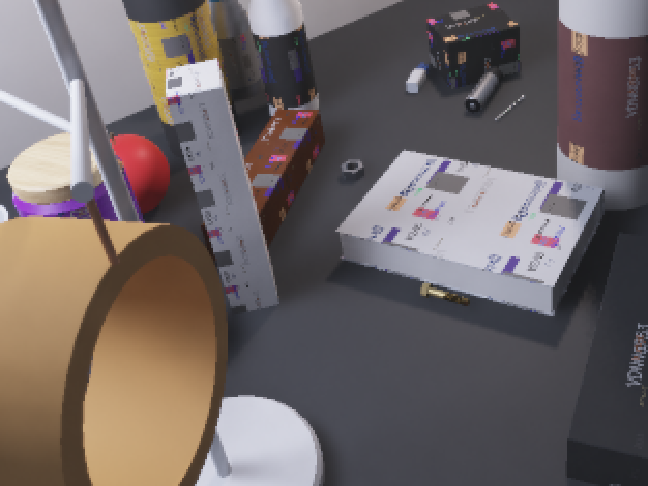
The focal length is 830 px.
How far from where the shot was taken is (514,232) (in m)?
0.625

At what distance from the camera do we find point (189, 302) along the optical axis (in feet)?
0.922

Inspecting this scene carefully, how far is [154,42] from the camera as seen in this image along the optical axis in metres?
0.752

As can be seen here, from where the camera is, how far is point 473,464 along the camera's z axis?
1.681 feet

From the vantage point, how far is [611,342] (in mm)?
519

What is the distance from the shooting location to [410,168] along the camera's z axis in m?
0.711

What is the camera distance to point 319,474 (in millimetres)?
511

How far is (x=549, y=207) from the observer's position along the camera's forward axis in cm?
64.1
